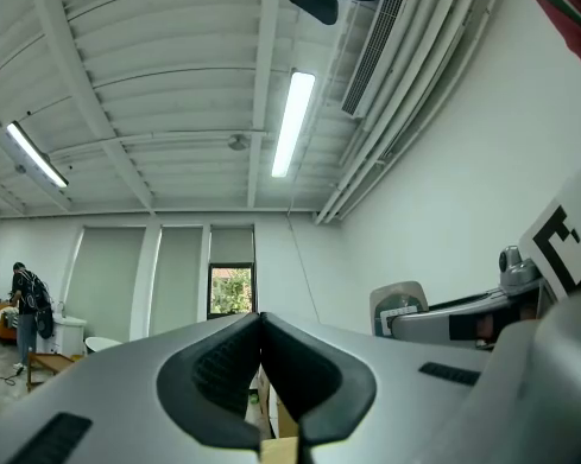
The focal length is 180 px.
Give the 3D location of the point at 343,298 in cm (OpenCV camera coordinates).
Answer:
(97.6, 118.6, 313.2)

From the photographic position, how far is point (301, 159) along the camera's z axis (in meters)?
2.321

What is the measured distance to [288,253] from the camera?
127.52 inches

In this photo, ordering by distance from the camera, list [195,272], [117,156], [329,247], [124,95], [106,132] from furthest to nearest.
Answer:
[329,247] → [195,272] → [117,156] → [106,132] → [124,95]

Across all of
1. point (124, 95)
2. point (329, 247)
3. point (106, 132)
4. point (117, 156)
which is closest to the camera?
point (124, 95)

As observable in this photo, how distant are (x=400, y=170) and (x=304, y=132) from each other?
4.837 ft

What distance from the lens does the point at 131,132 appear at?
1.507 meters

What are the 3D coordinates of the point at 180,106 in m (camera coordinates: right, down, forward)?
(-1.125, -1.357, 1.436)

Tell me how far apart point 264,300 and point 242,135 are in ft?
8.063

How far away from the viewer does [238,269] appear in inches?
119.49

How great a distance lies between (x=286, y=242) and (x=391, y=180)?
2.010 m

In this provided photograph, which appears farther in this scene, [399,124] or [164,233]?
[164,233]

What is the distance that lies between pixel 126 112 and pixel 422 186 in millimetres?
3675

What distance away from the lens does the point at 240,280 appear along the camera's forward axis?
9.747ft

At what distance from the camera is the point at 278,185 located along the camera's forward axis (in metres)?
2.728

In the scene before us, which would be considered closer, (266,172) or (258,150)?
(258,150)

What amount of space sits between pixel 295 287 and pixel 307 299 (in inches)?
11.26

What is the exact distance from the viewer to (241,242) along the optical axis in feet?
10.651

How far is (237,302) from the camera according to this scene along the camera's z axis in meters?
2.813

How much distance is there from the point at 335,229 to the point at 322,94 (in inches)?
101.12

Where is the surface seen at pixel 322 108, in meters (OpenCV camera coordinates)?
(0.384, -1.326, 1.728)

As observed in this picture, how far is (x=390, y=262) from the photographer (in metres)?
2.551

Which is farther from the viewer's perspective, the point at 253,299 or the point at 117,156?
the point at 253,299
